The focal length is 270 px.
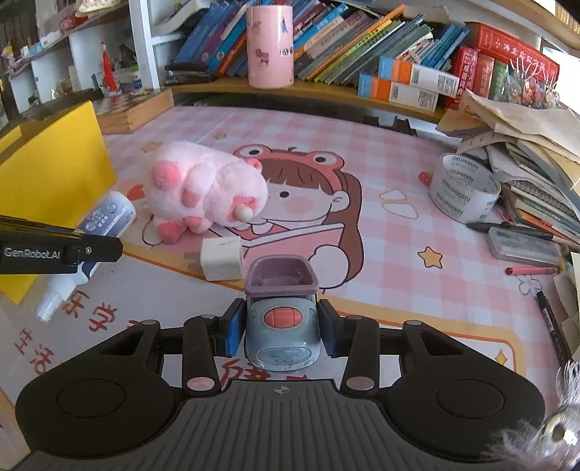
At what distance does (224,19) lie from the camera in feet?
1.366

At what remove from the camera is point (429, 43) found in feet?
1.084

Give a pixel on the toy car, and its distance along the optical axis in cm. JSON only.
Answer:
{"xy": [281, 319], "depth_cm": 10.8}

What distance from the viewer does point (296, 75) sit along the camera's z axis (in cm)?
46.9

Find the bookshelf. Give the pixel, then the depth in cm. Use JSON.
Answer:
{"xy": [363, 40], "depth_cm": 37.5}

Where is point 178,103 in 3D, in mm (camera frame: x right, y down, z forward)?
(-235, -316, 537)

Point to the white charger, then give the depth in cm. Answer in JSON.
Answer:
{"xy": [222, 260], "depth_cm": 18.2}

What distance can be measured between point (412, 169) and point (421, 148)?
8.2 centimetres

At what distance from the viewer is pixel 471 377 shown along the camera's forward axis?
0.049 meters

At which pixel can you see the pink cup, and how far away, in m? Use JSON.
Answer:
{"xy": [270, 47], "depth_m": 0.372}

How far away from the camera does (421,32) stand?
322mm

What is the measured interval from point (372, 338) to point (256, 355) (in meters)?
0.052

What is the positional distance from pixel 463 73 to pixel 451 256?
0.383 metres

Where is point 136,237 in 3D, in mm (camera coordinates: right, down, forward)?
(-136, -3, 231)

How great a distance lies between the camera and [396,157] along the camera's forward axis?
1.091 feet

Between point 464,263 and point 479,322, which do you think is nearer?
point 479,322

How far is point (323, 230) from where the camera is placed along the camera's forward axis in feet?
0.770

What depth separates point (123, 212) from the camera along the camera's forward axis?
0.575 feet

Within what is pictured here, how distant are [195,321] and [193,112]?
485 millimetres

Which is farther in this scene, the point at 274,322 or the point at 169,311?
the point at 169,311

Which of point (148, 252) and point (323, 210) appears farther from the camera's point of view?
point (323, 210)
